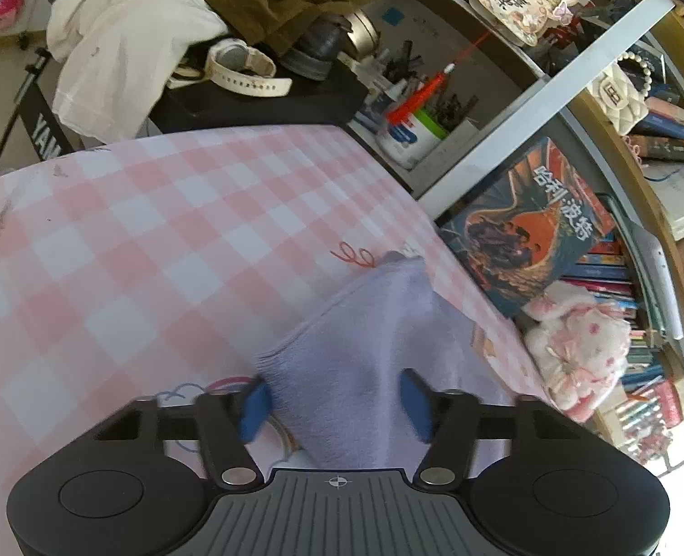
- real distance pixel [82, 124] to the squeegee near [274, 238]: Not in the image
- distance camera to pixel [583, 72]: 318 millimeters
